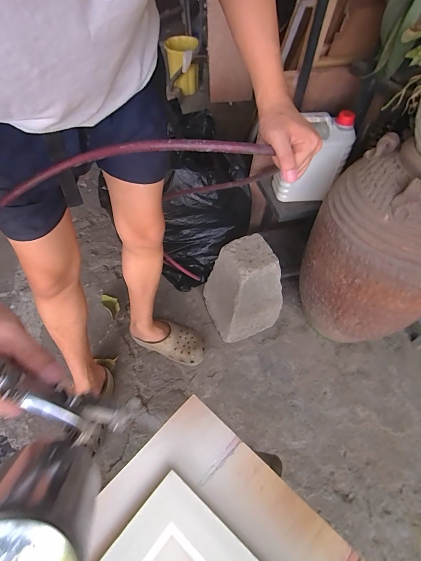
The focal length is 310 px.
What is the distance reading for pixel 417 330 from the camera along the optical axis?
1.030 meters

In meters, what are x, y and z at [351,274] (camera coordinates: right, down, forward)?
(0.319, -0.013, 0.703)

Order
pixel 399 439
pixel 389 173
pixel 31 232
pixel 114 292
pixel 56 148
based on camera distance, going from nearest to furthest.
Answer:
1. pixel 56 148
2. pixel 31 232
3. pixel 389 173
4. pixel 399 439
5. pixel 114 292

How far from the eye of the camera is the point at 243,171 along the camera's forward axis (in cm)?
112.1

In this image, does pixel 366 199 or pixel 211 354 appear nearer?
pixel 366 199

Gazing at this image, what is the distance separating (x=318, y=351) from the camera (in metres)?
1.022

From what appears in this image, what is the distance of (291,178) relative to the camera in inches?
15.97

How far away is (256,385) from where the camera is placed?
3.111ft

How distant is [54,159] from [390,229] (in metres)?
0.610

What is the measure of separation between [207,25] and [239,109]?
0.450 meters

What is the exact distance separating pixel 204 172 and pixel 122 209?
43.4cm

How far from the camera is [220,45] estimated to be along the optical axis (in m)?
1.724

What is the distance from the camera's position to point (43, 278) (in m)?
0.569

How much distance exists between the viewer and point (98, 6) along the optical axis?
0.734 feet

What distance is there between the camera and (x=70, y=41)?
231mm

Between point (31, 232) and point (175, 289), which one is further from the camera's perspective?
point (175, 289)

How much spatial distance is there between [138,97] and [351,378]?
956mm

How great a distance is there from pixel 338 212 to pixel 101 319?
79.2cm

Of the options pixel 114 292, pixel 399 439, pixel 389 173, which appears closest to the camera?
pixel 389 173

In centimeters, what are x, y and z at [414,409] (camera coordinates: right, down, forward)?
(61.1, 38.7, 93.1)

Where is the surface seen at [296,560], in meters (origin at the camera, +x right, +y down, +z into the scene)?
(0.108, 0.352, 0.392)

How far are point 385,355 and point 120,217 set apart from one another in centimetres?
93.0

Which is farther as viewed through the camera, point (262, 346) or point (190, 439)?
point (262, 346)
